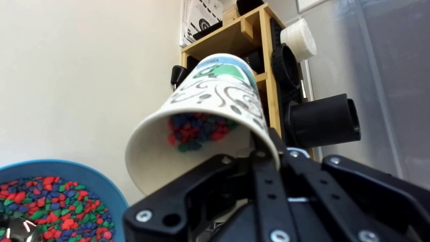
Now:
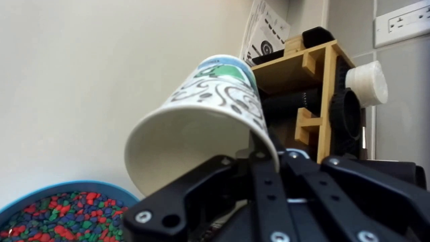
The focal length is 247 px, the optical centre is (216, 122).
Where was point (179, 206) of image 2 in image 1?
on the gripper
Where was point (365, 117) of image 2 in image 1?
[301, 71]
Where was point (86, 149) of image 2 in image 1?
[32, 137]
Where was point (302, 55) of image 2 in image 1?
[239, 22]
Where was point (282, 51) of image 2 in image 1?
[220, 22]
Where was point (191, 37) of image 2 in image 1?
[128, 16]
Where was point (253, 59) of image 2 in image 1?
[193, 36]
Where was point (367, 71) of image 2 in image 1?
[296, 27]
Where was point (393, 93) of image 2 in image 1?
[320, 49]
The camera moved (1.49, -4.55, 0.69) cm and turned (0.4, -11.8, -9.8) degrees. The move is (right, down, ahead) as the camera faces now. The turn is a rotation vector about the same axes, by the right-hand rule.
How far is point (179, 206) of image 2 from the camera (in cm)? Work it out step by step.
Same point in image 1: it moves with the camera, so can't triangulate
Estimated depth ≈ 9.1 cm
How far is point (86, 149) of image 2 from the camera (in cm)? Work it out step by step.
Same point in image 1: (32, 137)
Lens distortion: small
Without the rotation = (32, 137) rotated by (-0.4, 11.8, 9.8) degrees = (101, 113)
Shift in y = 113 - 149 = -36 px
Pixels from centre = 113 - 122 = -9 px
Depth = (focal length × move down - pixels from centre × move ahead) / shift = (247 × (-4.55) - (-9) × 0.69) / (-36) = (-1123.85 - (-6.21)) / (-36) = -1117.64 / (-36) = 31.0 cm
